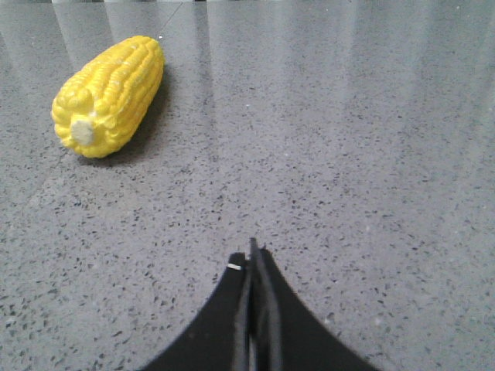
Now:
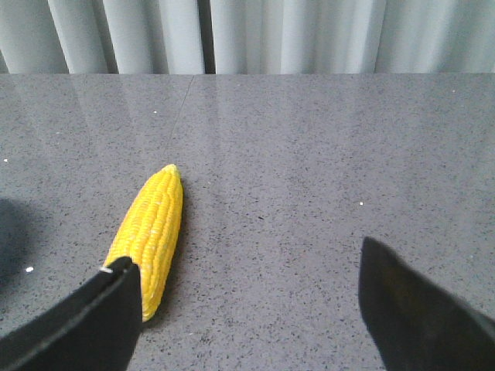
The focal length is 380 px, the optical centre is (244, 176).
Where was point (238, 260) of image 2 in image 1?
[226, 116]
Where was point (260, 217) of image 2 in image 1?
[251, 88]
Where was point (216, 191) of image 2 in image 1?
[202, 72]
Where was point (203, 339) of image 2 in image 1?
[182, 171]
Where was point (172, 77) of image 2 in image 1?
[160, 3]
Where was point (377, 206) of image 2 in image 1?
[381, 78]
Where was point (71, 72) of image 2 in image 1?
[54, 2]
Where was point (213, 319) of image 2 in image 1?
[196, 157]
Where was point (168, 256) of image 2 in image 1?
[144, 95]
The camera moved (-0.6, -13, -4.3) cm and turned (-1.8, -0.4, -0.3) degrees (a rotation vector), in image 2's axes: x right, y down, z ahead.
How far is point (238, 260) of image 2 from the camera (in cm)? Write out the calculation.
Match in image 1: (226, 116)
Lens distortion: small
Without the rotation = (226, 116) rotated by (1.8, 0.4, 0.3) degrees = (229, 104)
Disparity in y = 104 - 260 = -156 px
Pixels from centre = 104 - 176 = -72 px
Depth = (focal length * move down - pixels from centre * move ahead) / disparity = (380 * (-13) - (-72) * (-4.3)) / (-156) = (-4940 - 309.6) / (-156) = -5249.6 / (-156) = 33.7 cm
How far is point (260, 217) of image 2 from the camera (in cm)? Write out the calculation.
Match in image 1: (251, 88)
Lens distortion: small
Without the rotation = (251, 88) rotated by (1.8, 0.4, 0.3) degrees = (254, 75)
Disparity in y = 75 - 217 = -142 px
Pixels from centre = 75 - 176 = -101 px
Depth = (focal length * move down - pixels from centre * move ahead) / disparity = (380 * (-13) - (-101) * (-4.3)) / (-142) = (-4940 - 434.3) / (-142) = -5374.3 / (-142) = 37.8 cm
